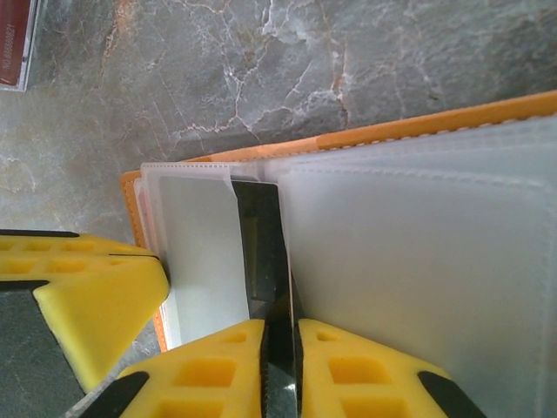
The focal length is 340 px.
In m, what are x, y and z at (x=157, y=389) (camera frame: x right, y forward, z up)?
(-0.021, 0.058, -0.031)

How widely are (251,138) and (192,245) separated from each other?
0.040 meters

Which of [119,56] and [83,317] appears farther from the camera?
[119,56]

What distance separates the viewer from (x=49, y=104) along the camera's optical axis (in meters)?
0.168

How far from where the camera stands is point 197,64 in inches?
3.89

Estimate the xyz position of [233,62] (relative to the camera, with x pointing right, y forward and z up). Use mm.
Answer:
(-13, 91, 38)

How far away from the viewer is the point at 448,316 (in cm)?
6.4

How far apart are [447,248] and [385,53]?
0.130ft

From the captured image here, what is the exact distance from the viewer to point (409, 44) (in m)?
0.064

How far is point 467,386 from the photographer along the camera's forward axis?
6.6 centimetres

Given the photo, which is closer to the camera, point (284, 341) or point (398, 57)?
point (398, 57)

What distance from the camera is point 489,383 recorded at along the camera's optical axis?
63 mm

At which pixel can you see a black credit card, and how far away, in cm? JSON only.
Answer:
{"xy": [261, 252], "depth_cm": 9.0}

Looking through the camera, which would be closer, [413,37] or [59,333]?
[413,37]

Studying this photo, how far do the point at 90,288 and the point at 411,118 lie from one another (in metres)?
0.094

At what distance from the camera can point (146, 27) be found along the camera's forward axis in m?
0.108

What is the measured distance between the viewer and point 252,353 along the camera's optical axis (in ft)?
0.230

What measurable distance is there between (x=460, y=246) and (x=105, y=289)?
0.310 ft
